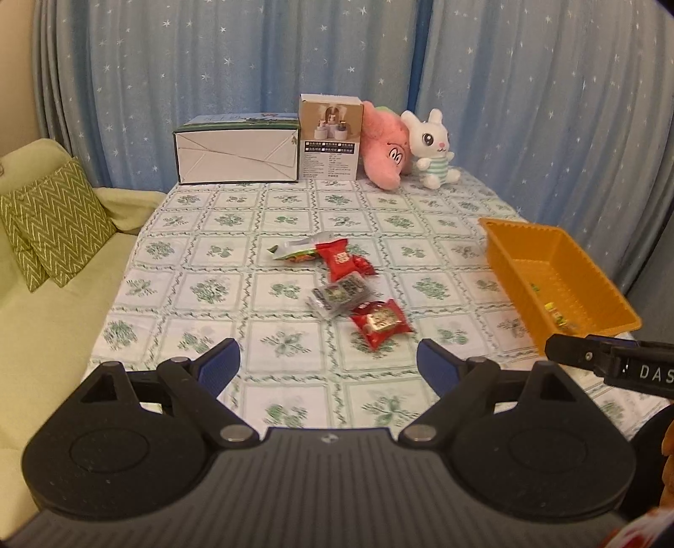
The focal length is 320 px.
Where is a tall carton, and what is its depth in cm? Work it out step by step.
Position in the image: (331, 141)
Edges: (299, 136), (360, 138)
Size in pixels = √((360 - 299)² + (138 - 136)²) = 61 px
True size ≈ 13.0 cm
Distance = focal length · true size / size in pixels = 320 · 13.0 / 61 = 68.2 cm
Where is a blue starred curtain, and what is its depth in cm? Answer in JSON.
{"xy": [253, 63], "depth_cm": 79.9}
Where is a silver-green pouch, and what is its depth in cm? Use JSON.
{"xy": [297, 250], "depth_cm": 43.4}
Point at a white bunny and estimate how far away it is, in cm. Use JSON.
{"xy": [434, 148], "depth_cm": 64.5}
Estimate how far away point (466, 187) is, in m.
0.74
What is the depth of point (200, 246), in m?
0.46
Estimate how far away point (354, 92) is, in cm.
82.0
